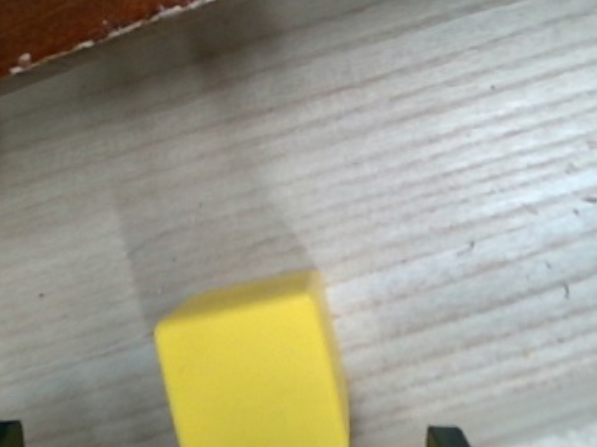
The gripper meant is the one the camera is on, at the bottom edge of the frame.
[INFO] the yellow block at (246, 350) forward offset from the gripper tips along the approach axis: 3 centimeters
